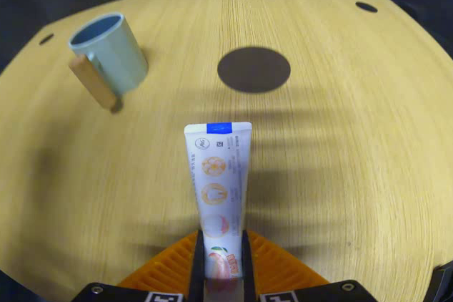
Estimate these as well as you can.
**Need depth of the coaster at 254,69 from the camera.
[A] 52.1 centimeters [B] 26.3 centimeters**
B

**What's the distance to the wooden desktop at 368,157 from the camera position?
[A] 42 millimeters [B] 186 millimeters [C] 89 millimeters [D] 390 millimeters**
B

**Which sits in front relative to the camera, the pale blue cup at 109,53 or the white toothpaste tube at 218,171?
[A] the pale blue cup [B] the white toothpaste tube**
B

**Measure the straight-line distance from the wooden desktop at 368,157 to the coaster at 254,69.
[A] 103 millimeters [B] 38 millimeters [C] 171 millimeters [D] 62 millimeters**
C

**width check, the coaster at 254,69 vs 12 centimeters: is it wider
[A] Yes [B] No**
B

